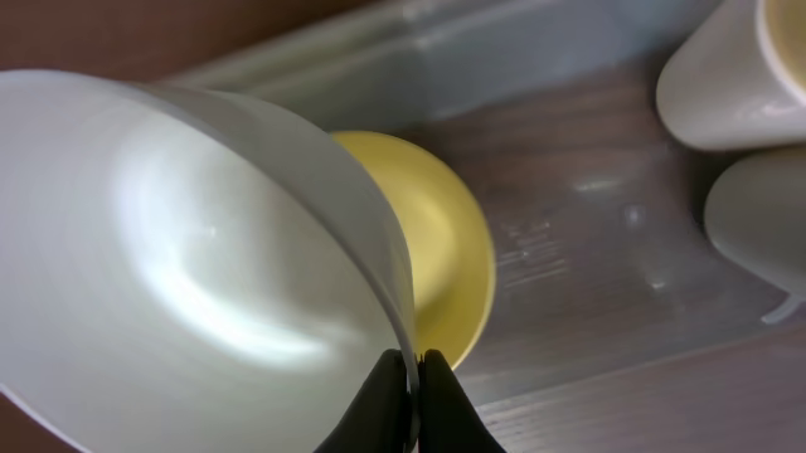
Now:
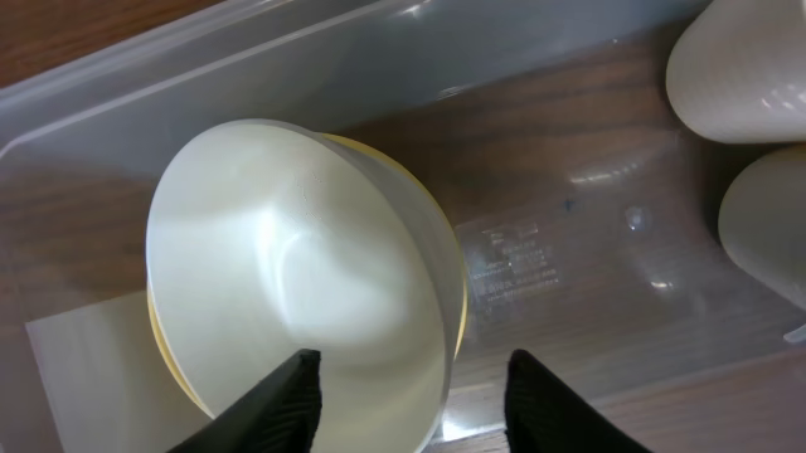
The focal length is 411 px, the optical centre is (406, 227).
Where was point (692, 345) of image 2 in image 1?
[682, 326]
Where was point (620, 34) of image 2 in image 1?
[615, 61]
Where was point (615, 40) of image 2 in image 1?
[611, 67]
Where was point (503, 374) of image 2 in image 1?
[518, 352]
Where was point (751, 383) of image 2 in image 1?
[734, 359]
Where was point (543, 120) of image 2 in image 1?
[551, 133]
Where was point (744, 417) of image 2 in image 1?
[729, 389]
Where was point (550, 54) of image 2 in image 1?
[557, 78]
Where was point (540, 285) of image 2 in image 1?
[550, 274]
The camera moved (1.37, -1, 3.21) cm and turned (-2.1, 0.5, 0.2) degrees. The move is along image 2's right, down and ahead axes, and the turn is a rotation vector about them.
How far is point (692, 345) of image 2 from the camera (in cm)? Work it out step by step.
Same point in image 1: (682, 326)
Lens distortion: small
Corrected for the turn = (682, 326) rotated by (2.1, -0.5, -0.2) degrees = (675, 309)
Disparity in y = 309 - 345 = -36 px
Pixels from centre = 309 - 227 = 82 px
Depth = (focal length × move down - pixels from centre × move ahead) / disparity = (411 × (-1) - 82 × 3.21) / (-36) = (-411 - 263.22) / (-36) = -674.22 / (-36) = 18.7 cm
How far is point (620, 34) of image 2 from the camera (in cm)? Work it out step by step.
Same point in image 1: (615, 61)
Lens distortion: small
Corrected for the turn = (615, 61) rotated by (2.1, -0.5, -0.2) degrees = (613, 43)
Disparity in y = 43 - 34 = 9 px, too small to triangulate
Depth by eye ≈ 18.2 cm
